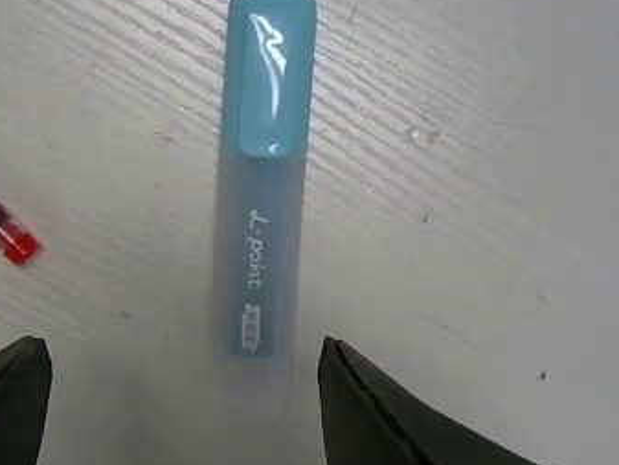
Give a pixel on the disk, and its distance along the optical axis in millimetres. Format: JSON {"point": null, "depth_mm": null}
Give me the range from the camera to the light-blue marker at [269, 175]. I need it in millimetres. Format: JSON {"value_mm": 193}
